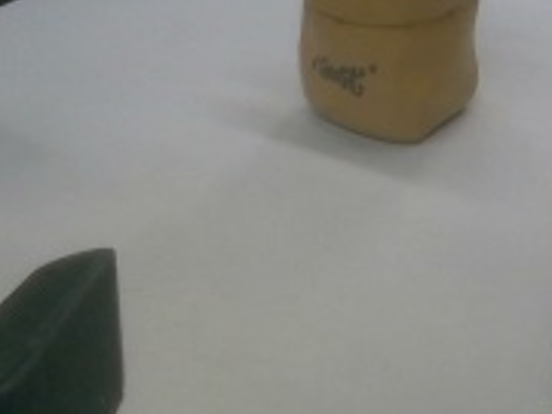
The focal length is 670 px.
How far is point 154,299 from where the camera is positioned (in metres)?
0.251

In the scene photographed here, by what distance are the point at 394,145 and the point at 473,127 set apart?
0.040 metres

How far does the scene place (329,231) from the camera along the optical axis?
0.886 feet

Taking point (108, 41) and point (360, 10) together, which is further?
point (108, 41)

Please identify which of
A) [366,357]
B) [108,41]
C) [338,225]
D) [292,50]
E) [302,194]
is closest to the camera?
[366,357]

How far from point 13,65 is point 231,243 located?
264 mm

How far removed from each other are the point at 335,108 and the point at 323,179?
0.041 meters

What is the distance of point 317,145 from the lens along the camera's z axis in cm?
32.4

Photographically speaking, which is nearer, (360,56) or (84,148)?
(360,56)

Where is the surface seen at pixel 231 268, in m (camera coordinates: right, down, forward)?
(-0.017, 0.024, 0.261)

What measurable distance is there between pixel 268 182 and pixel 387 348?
0.111 m

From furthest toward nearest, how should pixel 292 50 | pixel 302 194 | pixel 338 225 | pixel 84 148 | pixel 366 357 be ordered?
pixel 292 50 → pixel 84 148 → pixel 302 194 → pixel 338 225 → pixel 366 357

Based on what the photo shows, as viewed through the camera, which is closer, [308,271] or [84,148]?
[308,271]

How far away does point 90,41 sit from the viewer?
469 millimetres

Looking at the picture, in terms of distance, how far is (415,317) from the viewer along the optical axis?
227mm

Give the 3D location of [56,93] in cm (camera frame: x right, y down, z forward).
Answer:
(-13.3, -6.9, 41.1)

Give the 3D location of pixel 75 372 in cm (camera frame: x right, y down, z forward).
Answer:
(-2.4, 2.0, 7.8)

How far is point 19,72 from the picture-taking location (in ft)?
1.456

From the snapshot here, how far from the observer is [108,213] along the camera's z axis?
301mm

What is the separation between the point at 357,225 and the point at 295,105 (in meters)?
0.108

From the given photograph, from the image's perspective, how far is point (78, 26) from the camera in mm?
498

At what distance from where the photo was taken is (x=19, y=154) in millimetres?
355

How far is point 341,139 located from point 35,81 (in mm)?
217
